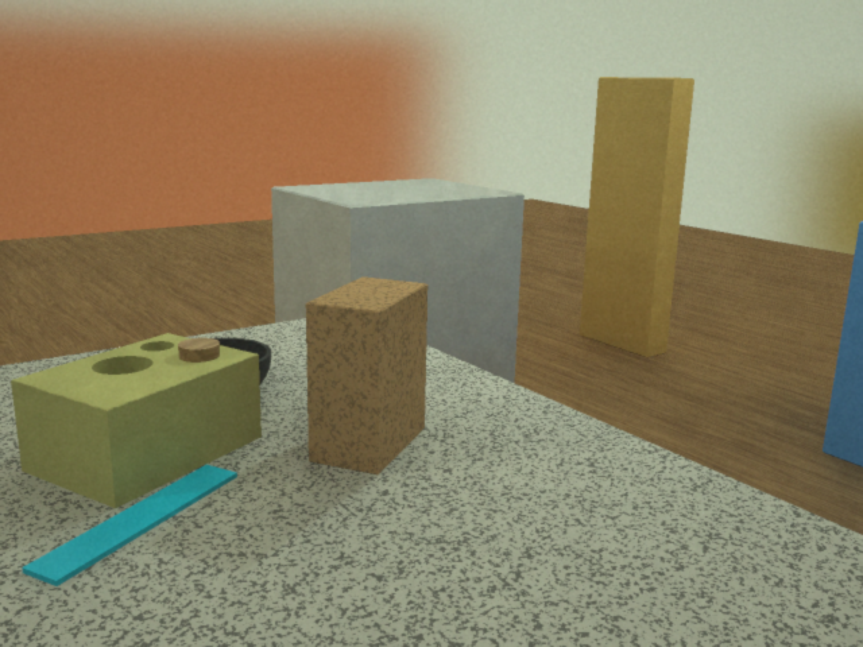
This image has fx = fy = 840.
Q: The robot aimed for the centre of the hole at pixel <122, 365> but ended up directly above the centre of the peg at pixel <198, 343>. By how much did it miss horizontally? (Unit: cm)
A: 4.5 centimetres
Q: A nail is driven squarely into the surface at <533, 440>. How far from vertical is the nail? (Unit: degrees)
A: 0°
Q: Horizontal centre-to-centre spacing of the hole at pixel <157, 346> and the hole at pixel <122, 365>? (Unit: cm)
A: 3.9 centimetres
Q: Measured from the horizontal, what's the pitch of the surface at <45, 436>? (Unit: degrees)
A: 90°
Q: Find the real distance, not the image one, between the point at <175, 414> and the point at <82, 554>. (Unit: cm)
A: 9.8 centimetres
